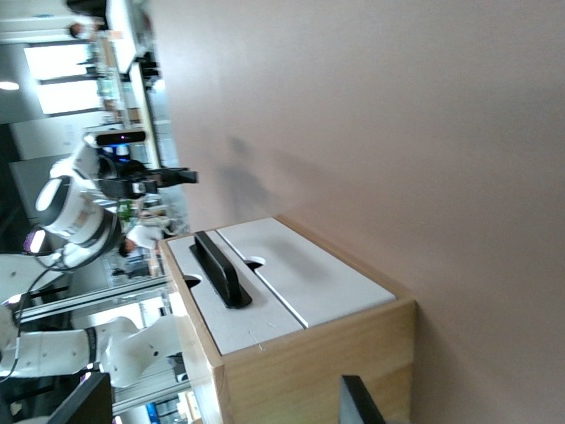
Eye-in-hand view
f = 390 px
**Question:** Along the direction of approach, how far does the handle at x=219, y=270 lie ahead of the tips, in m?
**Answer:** 0.267

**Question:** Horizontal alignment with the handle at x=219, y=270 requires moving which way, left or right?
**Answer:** left

